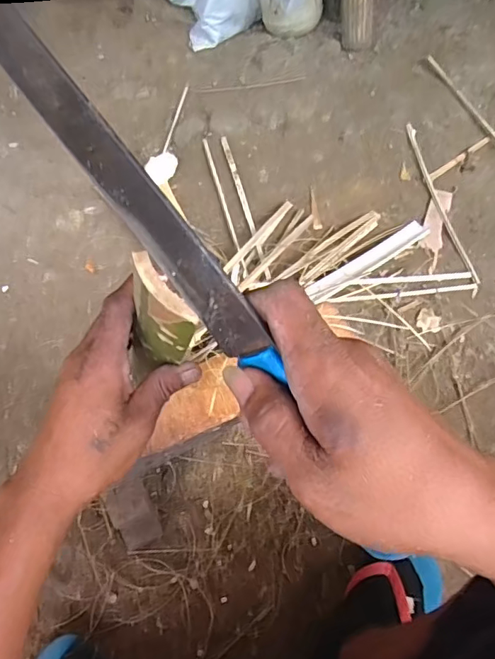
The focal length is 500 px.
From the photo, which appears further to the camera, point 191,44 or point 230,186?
point 191,44

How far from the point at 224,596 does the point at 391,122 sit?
1.131 meters

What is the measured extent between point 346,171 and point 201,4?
2.142 feet

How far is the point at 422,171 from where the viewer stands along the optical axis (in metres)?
1.221

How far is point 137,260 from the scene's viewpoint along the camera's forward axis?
0.240 metres

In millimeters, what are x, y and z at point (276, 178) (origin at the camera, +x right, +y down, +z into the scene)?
(66, -348, 1174)

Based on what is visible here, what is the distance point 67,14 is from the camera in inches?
58.33

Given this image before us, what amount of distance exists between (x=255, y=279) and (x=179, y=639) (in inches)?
23.43

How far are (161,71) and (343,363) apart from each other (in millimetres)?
1410

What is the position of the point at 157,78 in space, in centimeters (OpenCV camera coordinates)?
(-24.4, -67.8, 136.8)

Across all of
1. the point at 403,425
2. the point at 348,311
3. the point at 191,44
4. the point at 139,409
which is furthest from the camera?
the point at 191,44

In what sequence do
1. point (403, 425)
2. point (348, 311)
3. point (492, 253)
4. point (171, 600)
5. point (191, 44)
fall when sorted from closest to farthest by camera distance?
point (403, 425)
point (171, 600)
point (348, 311)
point (492, 253)
point (191, 44)

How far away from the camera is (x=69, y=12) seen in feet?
4.879

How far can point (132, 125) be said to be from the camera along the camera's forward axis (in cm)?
128.1

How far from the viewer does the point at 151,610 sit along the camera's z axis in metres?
0.655

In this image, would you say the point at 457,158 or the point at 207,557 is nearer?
the point at 207,557

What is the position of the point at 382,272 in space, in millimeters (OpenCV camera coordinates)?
(269, -114, 1027)

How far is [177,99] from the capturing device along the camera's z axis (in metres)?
1.303

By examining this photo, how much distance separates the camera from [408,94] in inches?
52.64

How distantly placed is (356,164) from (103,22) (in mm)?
886

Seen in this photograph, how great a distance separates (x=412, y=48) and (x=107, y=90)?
2.816 feet

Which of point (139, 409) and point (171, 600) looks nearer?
point (139, 409)

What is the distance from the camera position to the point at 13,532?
0.893 feet
